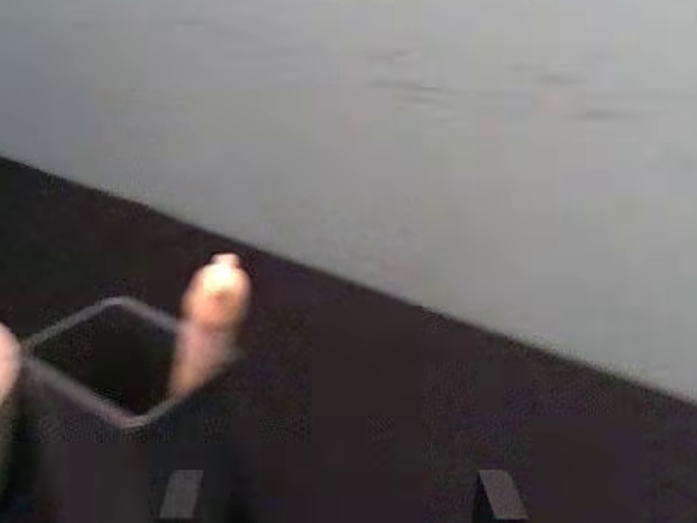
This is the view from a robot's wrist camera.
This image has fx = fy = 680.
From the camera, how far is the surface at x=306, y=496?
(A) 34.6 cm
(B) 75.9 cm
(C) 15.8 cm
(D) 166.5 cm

(A)

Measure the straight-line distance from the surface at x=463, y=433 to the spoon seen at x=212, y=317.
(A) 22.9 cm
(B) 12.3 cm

(A)

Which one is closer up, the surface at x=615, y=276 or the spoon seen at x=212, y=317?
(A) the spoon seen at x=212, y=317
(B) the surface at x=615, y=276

(A)

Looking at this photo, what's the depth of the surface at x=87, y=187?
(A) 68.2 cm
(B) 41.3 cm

(A)

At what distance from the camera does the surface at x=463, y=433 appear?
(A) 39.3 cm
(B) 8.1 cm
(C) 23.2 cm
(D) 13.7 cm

(A)

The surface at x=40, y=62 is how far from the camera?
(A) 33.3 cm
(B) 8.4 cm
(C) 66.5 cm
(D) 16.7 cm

(C)

